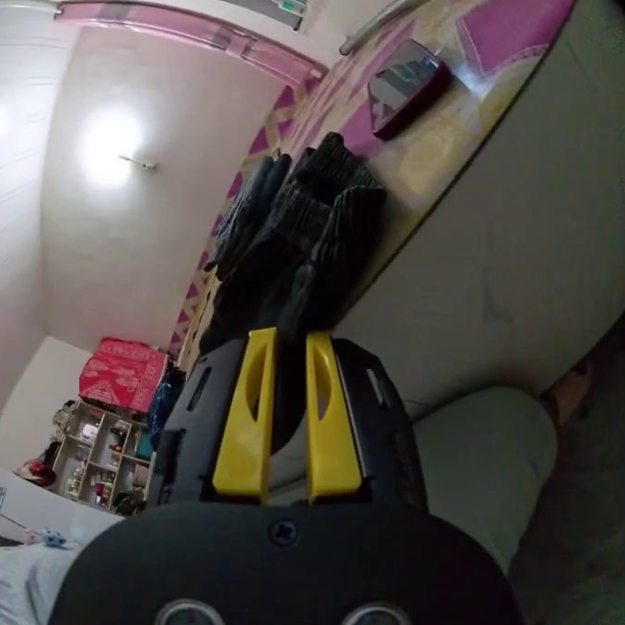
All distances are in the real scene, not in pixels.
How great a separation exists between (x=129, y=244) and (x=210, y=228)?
35.67 inches

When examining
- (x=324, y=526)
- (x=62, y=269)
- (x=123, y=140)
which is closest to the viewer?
(x=324, y=526)

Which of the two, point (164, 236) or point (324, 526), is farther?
point (164, 236)

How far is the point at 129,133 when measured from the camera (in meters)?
1.558

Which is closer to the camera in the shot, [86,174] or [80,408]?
[86,174]

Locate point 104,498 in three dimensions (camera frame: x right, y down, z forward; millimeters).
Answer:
(-2327, 2073, 1852)

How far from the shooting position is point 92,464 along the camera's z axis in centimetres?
197.8

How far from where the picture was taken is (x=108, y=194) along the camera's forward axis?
72.73 inches

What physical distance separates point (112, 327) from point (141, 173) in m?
2.126

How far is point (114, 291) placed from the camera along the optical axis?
8.282 ft

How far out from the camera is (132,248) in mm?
2248

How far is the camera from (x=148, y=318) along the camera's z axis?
9.401 ft

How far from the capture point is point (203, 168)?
1.919 metres

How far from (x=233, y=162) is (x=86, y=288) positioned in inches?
91.36

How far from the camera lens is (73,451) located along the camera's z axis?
1.980m

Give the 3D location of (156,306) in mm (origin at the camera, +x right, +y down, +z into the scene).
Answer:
(-1870, -101, 2777)

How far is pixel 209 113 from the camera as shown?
1628mm

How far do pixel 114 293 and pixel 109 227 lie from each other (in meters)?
0.856

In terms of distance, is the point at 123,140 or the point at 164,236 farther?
the point at 164,236

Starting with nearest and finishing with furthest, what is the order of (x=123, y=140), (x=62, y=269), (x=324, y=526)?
1. (x=324, y=526)
2. (x=123, y=140)
3. (x=62, y=269)

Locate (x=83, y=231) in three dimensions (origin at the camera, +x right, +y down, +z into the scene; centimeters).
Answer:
(-236.0, -90.2, 199.4)

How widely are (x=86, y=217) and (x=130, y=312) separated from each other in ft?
4.247

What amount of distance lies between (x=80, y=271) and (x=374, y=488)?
11.573ft
